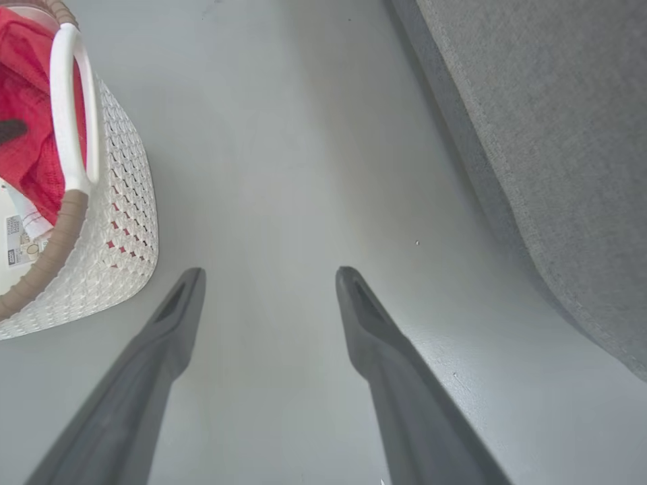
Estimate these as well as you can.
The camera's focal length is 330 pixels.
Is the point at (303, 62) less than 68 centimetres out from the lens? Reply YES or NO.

YES

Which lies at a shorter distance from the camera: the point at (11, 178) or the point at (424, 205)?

the point at (11, 178)

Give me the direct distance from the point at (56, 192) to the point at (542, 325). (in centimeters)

roughly 39 centimetres

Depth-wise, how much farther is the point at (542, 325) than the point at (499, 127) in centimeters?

roughly 11 centimetres

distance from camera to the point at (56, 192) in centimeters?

roughly 21 centimetres

